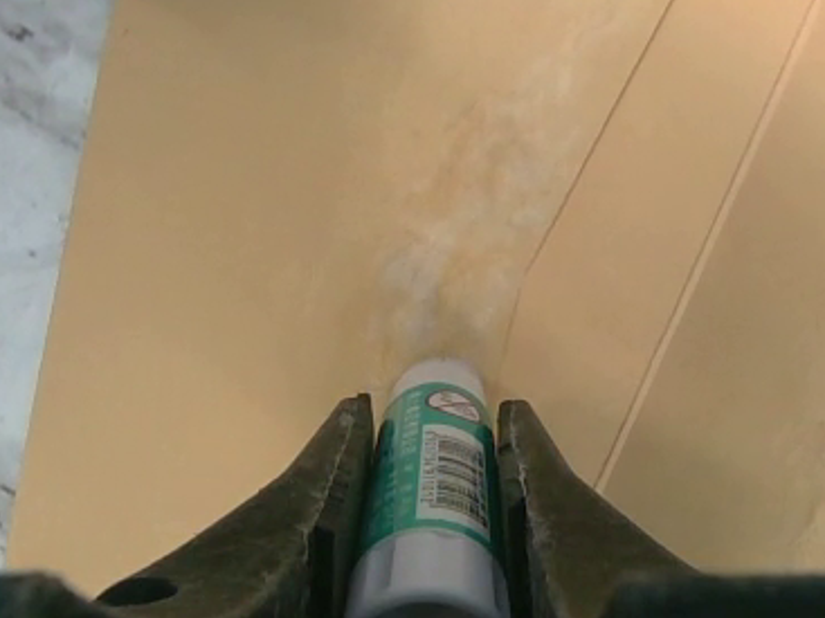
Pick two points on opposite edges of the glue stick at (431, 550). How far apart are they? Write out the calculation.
True size ~ 1.6 cm
Edge pixels: (360, 550), (502, 550)
Apparent size = 502 - 360 = 142 px
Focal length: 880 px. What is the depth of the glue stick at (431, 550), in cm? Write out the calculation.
Distance = focal length * true size / apparent size = 880 * 1.6 / 142 = 9.9 cm
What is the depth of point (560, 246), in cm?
15.5
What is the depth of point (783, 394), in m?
0.160
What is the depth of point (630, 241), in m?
0.154
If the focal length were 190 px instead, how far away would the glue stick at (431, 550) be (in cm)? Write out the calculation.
Distance = focal length * true size / apparent size = 190 * 1.6 / 142 = 2.1 cm
